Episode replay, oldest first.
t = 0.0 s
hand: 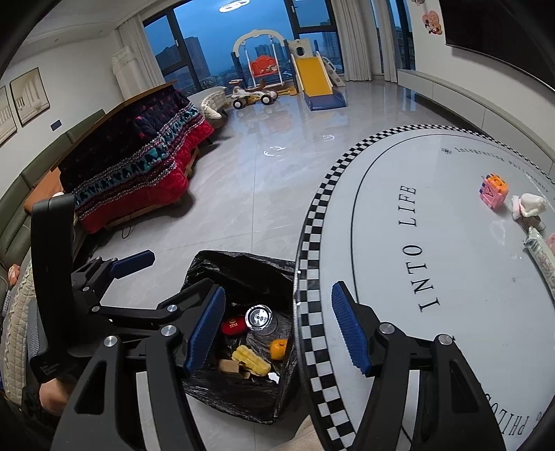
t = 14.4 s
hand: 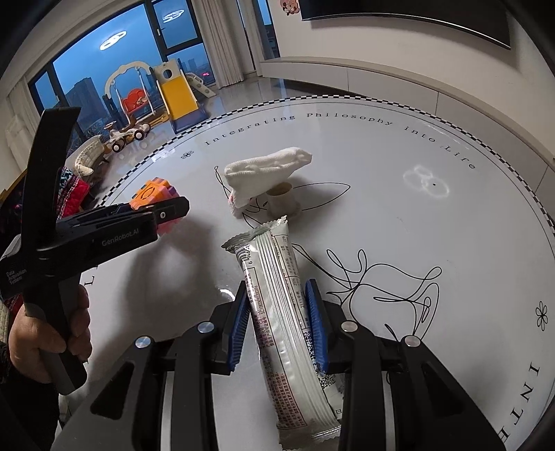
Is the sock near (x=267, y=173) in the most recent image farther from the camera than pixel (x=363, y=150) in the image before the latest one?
no

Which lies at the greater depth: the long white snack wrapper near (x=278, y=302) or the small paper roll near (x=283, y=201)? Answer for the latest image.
small paper roll

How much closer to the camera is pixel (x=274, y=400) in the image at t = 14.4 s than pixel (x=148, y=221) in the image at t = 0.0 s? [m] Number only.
1.02

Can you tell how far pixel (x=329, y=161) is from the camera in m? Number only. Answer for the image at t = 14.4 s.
0.23

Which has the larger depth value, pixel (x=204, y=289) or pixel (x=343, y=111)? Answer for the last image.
pixel (x=343, y=111)

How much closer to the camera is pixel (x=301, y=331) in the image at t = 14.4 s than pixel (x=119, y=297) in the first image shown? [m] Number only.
0.67

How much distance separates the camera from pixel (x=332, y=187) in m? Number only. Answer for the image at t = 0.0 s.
0.29

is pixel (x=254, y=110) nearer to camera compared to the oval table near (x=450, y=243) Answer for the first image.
no

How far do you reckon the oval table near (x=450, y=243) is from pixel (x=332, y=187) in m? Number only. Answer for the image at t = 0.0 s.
0.18

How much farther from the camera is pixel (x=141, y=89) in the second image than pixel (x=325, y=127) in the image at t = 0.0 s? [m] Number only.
0.39

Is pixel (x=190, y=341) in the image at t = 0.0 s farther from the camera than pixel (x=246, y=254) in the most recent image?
no

